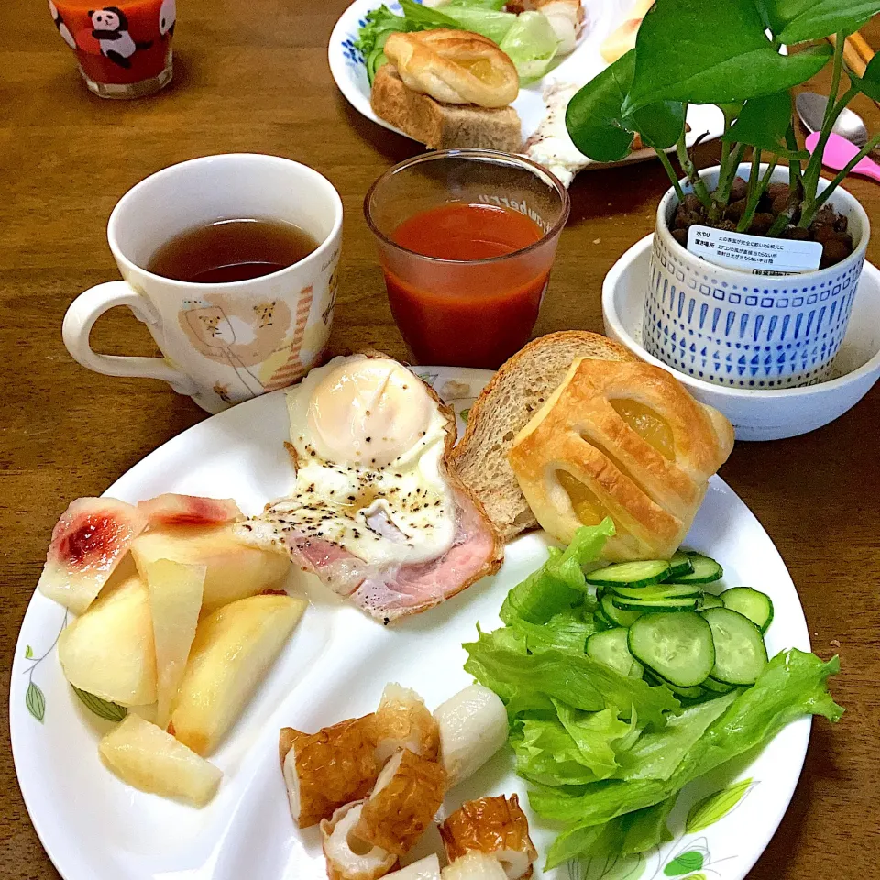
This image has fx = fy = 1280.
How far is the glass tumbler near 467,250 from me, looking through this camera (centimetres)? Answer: 53.2
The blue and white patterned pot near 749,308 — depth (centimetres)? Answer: 45.5
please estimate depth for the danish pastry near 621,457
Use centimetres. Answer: 44.0
